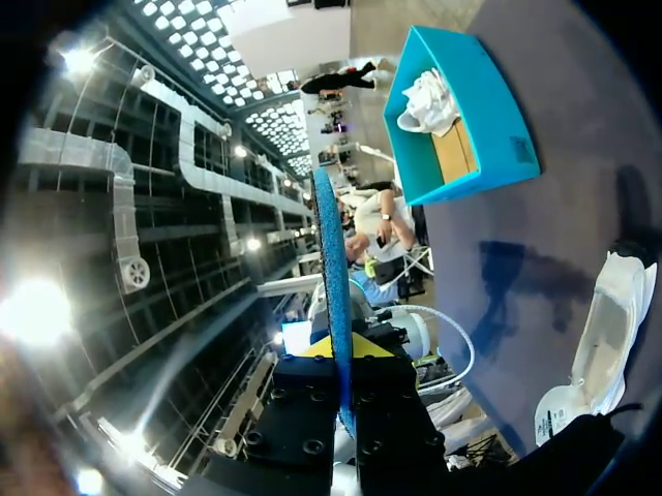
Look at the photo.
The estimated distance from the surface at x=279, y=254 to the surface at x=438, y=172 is twenty-six feet.
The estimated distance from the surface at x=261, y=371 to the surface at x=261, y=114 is twenty-nine feet.
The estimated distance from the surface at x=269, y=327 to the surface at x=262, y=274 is six feet.
